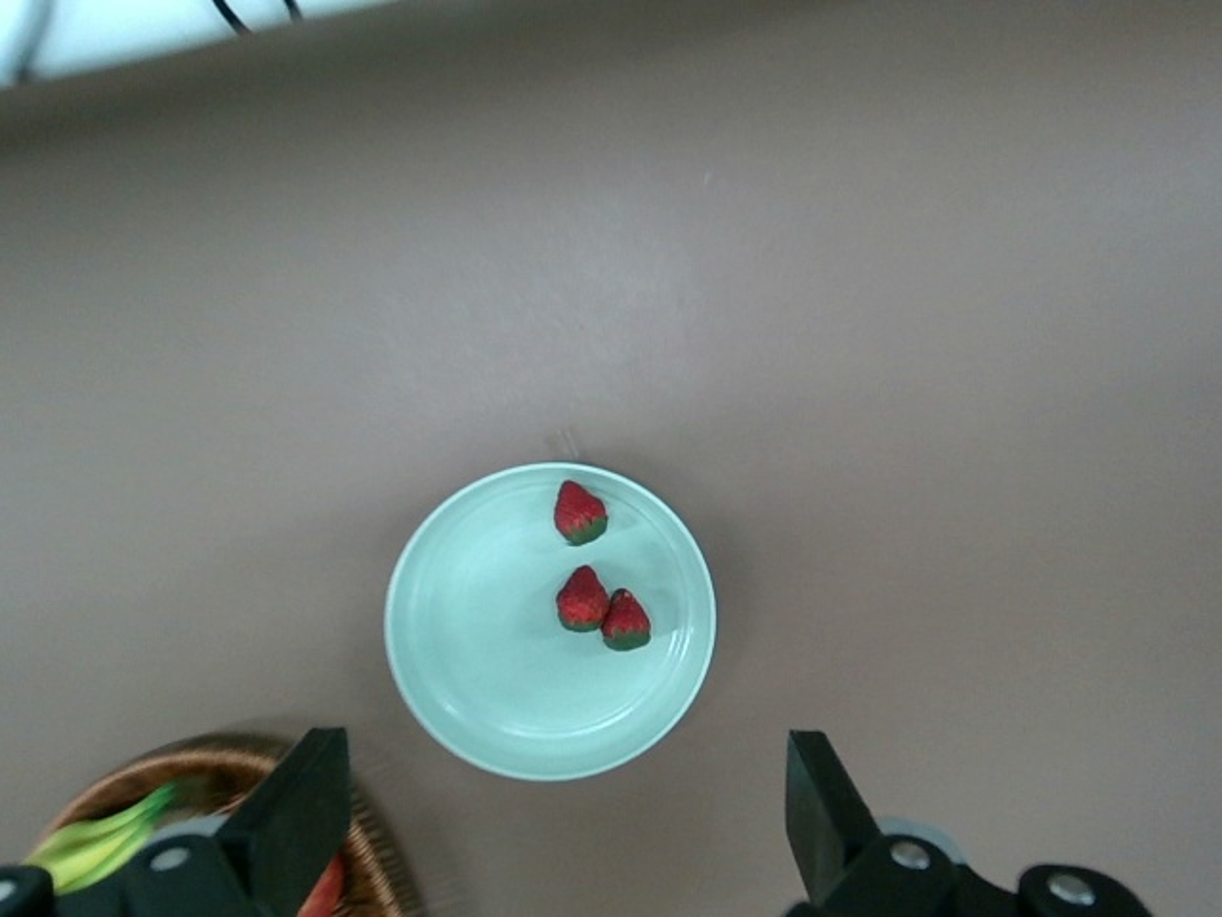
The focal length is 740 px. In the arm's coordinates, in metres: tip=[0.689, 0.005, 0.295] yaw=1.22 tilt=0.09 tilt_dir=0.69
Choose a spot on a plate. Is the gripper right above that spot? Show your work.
Plate: pixel (476, 650)
Spot straight below the gripper: (564, 510)
Offset right in the image ≈ -0.058 m
Offset up in the image ≈ -0.092 m
Image right, in the arm's axes = (cos(yaw), sin(yaw)) = (cos(1.22), sin(1.22)) = (0.344, 0.939)
Image up, in the arm's axes = (-sin(yaw), cos(yaw)) = (-0.939, 0.344)
Move = offset right × image right + offset up × image up = -0.058 × (0.344, 0.939) + (-0.092) × (-0.939, 0.344) = (0.066, -0.086) m
New position = tip + move = (0.689, 0.005) + (0.066, -0.086) = (0.755, -0.081) m
Distance to move = √(0.066² + (-0.086)²) = 0.108 m
Lined up (within 0.02 m)? 0.108 ≥ 0.02, so no
